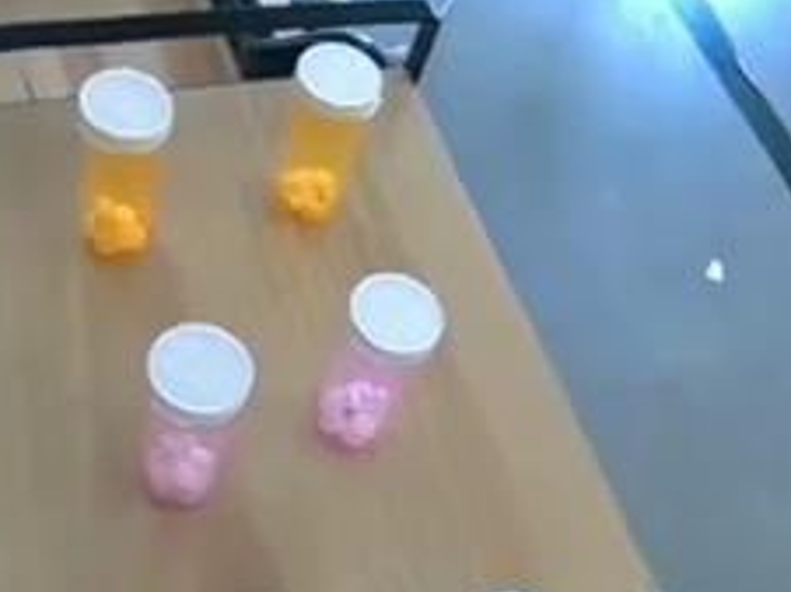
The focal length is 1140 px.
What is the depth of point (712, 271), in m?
1.88
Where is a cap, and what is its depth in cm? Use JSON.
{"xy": [194, 362], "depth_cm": 28.5}
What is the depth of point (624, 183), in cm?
192.4
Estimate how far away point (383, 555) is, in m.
0.34
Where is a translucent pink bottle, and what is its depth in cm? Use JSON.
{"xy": [397, 313], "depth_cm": 30.9}
